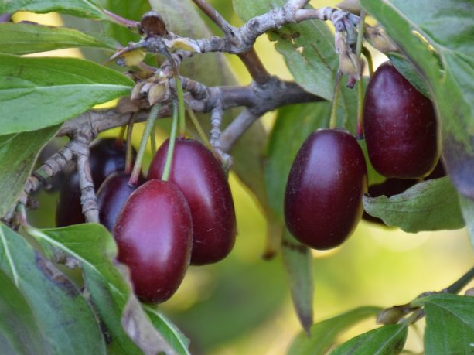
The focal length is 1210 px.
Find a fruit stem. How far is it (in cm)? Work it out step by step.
Location: (171, 140)
Edges: (165, 179), (177, 78)
Apparent size = √((177 - 165)² + (179 - 78)²) = 102 px
Physical size ≈ 1.6 cm
Depth = focal length · physical size / apparent size = 1210 · 1.6 / 102 = 19.0 cm
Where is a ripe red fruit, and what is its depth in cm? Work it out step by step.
Location: (201, 197)
Edges: (179, 138), (223, 257)
Apparent size = √((223 - 179)² + (257 - 138)²) = 127 px
Physical size ≈ 2.0 cm
Depth = focal length · physical size / apparent size = 1210 · 2.0 / 127 = 19.1 cm
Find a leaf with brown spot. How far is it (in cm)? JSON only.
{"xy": [123, 323], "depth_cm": 16.2}
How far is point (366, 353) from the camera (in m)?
0.204
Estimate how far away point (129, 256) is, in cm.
17.6
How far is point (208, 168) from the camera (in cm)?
19.1
